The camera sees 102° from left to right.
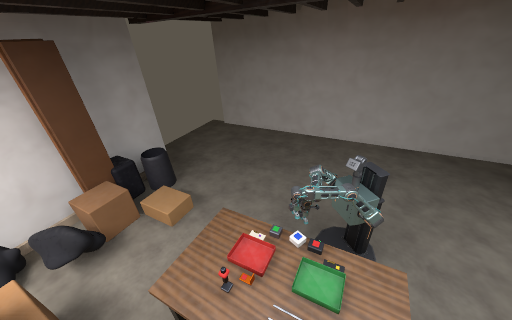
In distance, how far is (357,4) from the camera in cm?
303.6

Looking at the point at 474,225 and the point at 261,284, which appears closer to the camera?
the point at 261,284

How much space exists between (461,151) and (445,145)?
262 millimetres

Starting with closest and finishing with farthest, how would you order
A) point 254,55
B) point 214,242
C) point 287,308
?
point 287,308 → point 214,242 → point 254,55

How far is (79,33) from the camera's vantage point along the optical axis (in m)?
2.566

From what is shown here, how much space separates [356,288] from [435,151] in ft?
13.136

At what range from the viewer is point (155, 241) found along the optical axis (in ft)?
8.364

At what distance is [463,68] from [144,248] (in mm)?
5253

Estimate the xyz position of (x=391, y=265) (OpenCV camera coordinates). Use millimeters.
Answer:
(1393, 1085, 2129)

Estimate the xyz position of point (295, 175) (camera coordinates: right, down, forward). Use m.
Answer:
(0.683, 0.268, 3.580)

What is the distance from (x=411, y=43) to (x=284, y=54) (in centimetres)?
219.5

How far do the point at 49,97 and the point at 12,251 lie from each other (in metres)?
1.638

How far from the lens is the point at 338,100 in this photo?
4.299 meters

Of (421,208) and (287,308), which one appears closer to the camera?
(287,308)

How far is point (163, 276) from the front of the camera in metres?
1.356

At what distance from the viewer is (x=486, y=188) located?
9.965 feet

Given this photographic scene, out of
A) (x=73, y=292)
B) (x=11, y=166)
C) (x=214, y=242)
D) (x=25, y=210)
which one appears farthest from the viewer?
(x=25, y=210)

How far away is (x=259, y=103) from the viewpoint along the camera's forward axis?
5.192 m

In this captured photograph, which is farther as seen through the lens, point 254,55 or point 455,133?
point 254,55

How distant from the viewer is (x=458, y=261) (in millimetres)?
2127

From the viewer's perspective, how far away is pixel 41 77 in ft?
6.940

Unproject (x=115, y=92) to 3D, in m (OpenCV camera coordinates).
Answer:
(-2.076, -0.997, 3.060)

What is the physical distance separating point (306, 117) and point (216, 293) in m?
4.214
